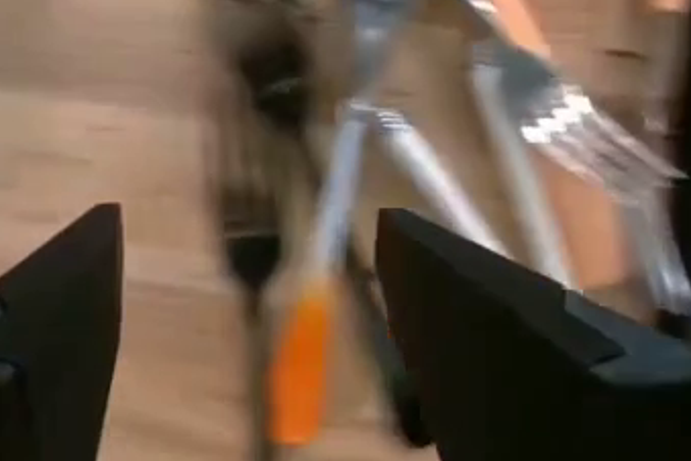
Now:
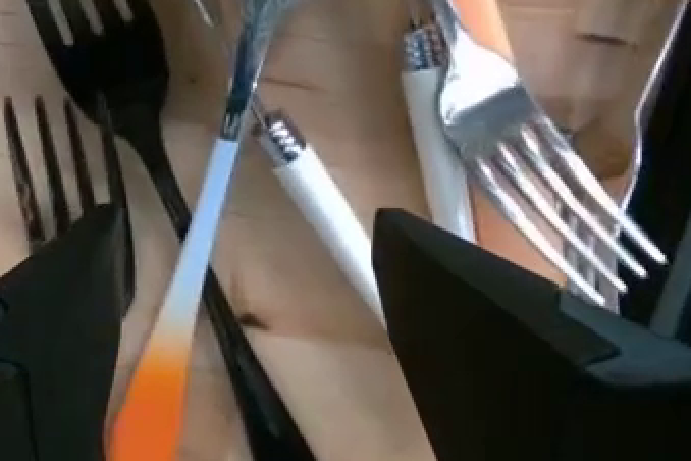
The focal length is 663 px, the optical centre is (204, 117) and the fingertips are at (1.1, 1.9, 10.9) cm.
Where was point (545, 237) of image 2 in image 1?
[592, 177]
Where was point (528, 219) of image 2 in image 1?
[580, 173]
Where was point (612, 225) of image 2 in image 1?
[646, 167]
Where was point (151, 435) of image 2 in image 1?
[305, 372]
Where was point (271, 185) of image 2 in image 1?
[386, 163]
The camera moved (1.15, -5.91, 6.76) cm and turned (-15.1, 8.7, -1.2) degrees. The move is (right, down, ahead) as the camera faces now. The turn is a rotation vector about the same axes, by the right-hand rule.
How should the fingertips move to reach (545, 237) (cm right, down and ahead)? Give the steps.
In image 1: (592, 177)
Lens distortion: small
With the camera's turn undone = (592, 177) rotated by (15.1, -8.7, 1.2) degrees = (470, 9)
Parallax in y = 9 - 237 = -228 px
Pixels from centre = 9 - 117 = -108 px
Depth = (focal length × move down - pixels from centre × move ahead) / parallax = (663 × (-5.91) - (-108) × 6.76) / (-228) = (-3918.33 - (-730.08)) / (-228) = -3188.25 / (-228) = 14.0 cm
Right of the camera = (x - centre x) × depth / focal length = (545 - 204) × 14.0 / 663 = 7.2 cm
Down from the camera = (y - centre y) × depth / focal length = (237 - 117) × 14.0 / 663 = 2.5 cm
Offset = (right, down, depth) - fingertips = (7.2, 2.5, 14.0) - (1.1, 1.9, 10.9) = (6.1, 0.6, 3.1) cm
Between the fingers? no
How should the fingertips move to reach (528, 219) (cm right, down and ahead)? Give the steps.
In image 1: (580, 173)
Lens distortion: small
With the camera's turn undone = (580, 173) rotated by (15.1, -8.7, 1.2) degrees = (460, 5)
Parallax in y = 5 - 219 = -214 px
Pixels from centre = 5 - 117 = -112 px
Depth = (focal length × move down - pixels from centre × move ahead) / parallax = (663 × (-5.91) - (-112) × 6.76) / (-214) = (-3918.33 - (-757.12)) / (-214) = -3161.21 / (-214) = 14.8 cm
Right of the camera = (x - centre x) × depth / focal length = (528 - 204) × 14.8 / 663 = 7.2 cm
Down from the camera = (y - centre y) × depth / focal length = (219 - 117) × 14.8 / 663 = 2.3 cm
Offset = (right, down, depth) - fingertips = (7.2, 2.3, 14.8) - (1.1, 1.9, 10.9) = (6.1, 0.4, 3.9) cm
Between the fingers? no
